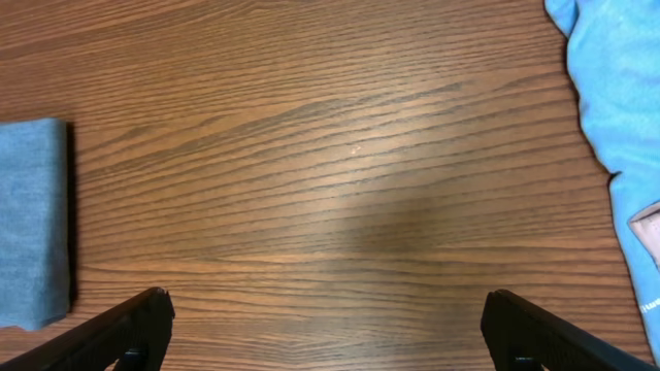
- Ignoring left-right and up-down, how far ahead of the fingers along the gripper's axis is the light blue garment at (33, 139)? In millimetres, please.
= 201
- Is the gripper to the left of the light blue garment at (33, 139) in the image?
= no
